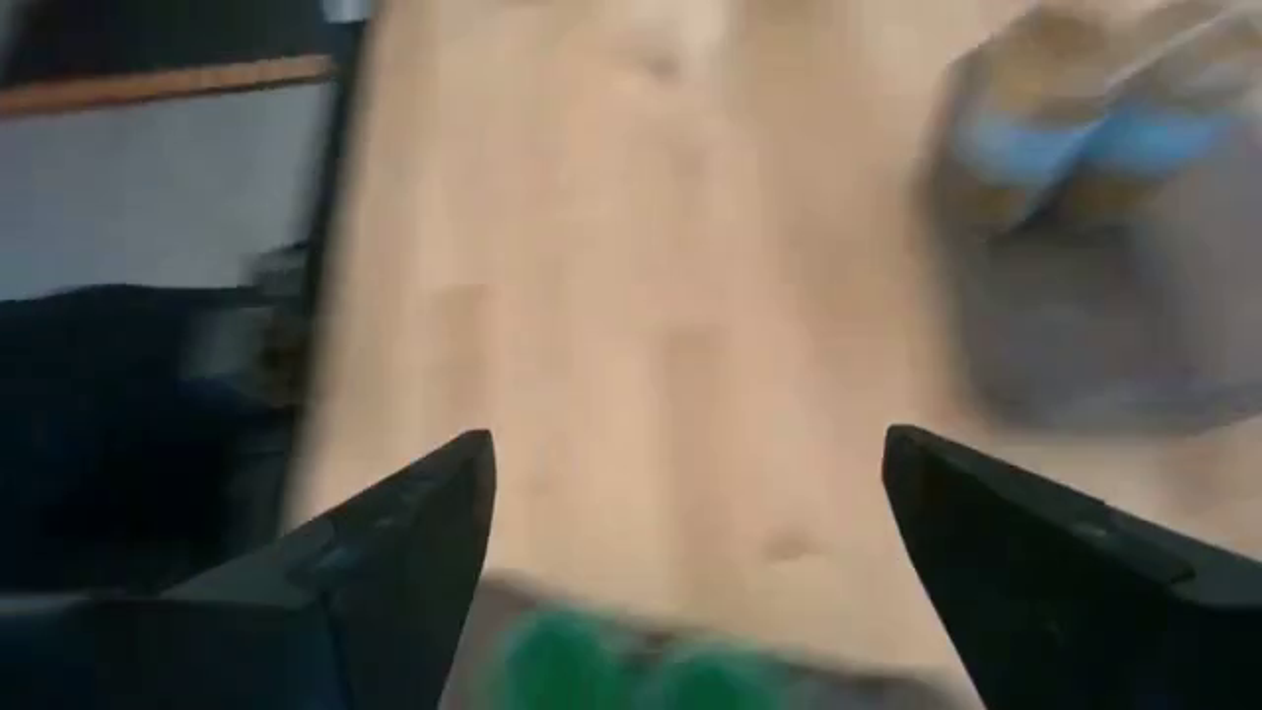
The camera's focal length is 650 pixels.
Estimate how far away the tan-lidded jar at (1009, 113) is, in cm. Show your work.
True span: about 5.9 cm
Endpoints: (967, 100), (1087, 139)
Apparent span = sqrt((1087 - 967)^2 + (139 - 100)^2) = 126 px
Depth = focal length * true span / apparent span = 650 * 5.9 / 126 = 30.4 cm
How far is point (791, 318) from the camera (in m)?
0.361
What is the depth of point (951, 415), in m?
0.328
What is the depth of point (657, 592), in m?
0.301
